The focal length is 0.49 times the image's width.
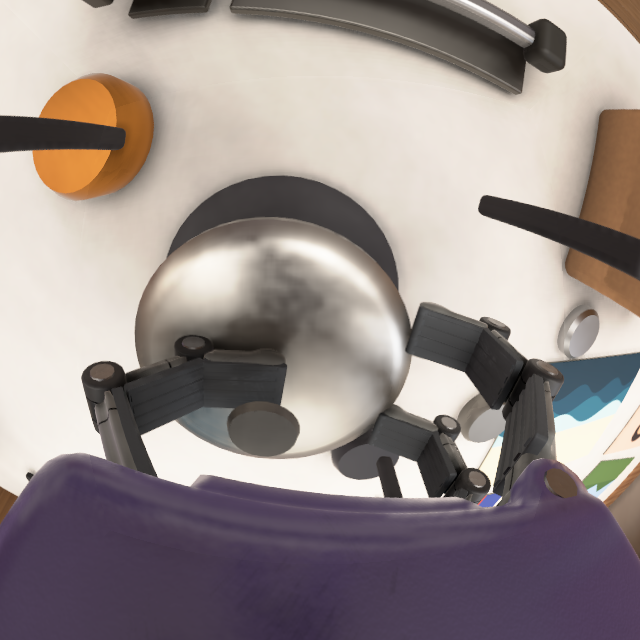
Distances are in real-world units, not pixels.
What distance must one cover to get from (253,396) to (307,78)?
0.16m

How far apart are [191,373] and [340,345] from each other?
56mm

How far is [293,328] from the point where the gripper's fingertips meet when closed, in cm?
3.6

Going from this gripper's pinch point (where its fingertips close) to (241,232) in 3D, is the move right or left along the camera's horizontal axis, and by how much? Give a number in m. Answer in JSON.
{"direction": "left", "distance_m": 0.026}

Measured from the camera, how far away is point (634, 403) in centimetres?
30.9

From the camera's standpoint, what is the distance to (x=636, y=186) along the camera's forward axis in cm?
11.6

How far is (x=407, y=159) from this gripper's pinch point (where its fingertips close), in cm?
11.9

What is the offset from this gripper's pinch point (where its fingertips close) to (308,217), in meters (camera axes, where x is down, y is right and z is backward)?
(-0.070, -0.006, -0.018)

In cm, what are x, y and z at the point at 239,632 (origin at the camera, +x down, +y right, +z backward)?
(2.4, -0.6, -1.5)

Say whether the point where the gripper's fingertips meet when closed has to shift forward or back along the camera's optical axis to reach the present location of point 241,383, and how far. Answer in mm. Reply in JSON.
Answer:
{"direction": "back", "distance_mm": 41}

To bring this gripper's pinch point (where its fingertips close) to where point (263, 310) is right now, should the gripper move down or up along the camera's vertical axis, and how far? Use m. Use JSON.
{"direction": "up", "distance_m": 0.017}

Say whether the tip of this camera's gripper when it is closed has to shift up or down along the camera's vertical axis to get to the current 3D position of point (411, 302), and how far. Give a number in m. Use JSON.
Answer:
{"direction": "up", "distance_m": 0.026}

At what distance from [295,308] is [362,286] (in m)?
0.03

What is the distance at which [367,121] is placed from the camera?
0.488ft

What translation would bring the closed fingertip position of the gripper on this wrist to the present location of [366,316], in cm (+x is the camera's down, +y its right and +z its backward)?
(-1.5, 1.7, 3.3)

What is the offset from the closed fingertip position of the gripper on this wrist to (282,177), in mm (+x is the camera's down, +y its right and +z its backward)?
(-91, -20, -9)

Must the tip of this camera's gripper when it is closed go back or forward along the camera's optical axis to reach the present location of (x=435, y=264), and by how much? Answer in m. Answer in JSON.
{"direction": "forward", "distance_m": 0.044}

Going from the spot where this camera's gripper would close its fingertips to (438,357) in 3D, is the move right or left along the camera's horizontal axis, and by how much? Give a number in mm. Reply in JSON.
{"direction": "right", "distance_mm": 47}

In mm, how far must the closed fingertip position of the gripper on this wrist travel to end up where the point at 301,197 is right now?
82

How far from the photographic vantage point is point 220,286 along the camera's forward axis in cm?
10.4
